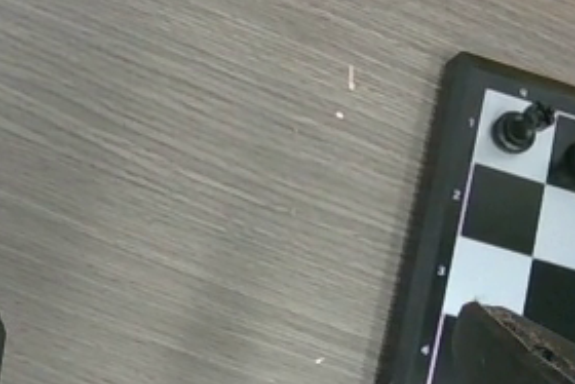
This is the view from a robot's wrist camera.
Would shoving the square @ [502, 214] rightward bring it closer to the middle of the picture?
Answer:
No.
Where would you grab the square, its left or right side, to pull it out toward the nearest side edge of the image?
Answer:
Right.
